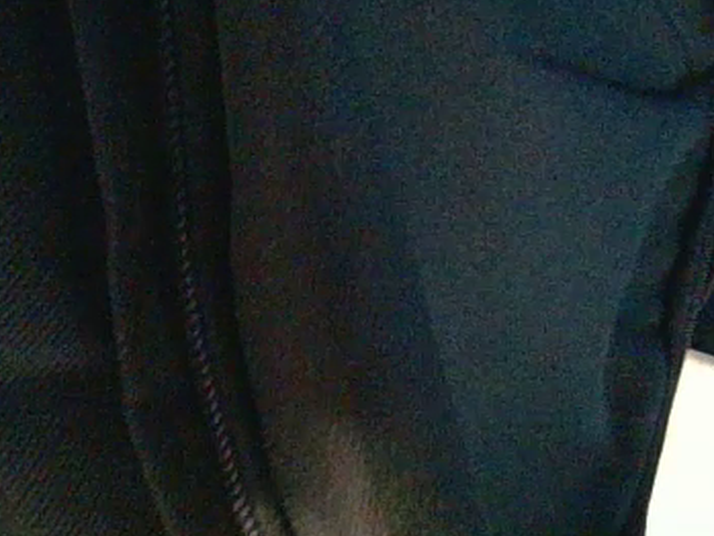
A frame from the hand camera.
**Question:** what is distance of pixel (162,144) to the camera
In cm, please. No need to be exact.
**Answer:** Approximately 10 centimeters.

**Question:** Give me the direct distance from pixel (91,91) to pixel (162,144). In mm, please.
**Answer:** Straight line: 11 millimeters.

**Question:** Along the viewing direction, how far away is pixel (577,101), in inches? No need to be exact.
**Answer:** Depth: 7 inches.

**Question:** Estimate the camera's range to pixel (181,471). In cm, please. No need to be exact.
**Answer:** The camera is 10 centimeters from pixel (181,471).

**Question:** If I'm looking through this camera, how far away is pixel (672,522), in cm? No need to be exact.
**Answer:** Looks like 52 centimeters.

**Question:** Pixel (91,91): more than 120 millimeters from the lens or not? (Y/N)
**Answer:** N

